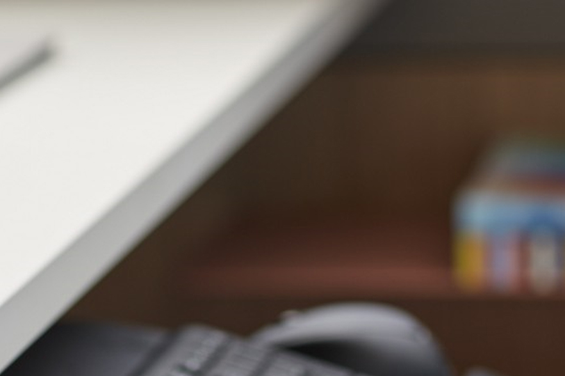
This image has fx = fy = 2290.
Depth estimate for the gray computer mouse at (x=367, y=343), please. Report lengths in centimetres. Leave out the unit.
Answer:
132.4
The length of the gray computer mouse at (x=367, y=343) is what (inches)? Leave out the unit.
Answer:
4.3
